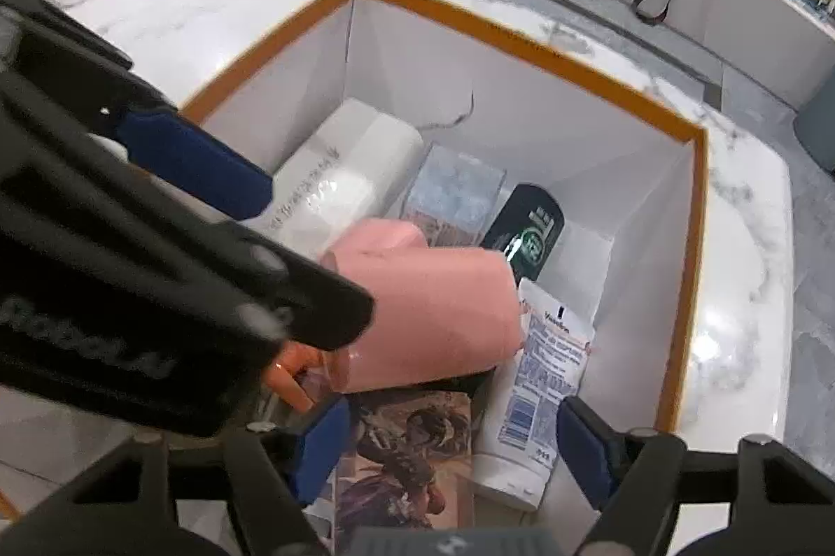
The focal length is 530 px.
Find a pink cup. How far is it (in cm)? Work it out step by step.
Pixel: (445, 307)
Opposite edges: (420, 248), (424, 381)
Apparent span = √((424 - 420)² + (381 - 248)²) = 133 px
True span ≈ 5.0 cm
Depth = focal length × true span / apparent span = 530 × 5.0 / 133 = 19.9 cm
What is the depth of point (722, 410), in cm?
30.4
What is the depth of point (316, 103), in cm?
29.7
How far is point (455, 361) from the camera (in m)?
0.197
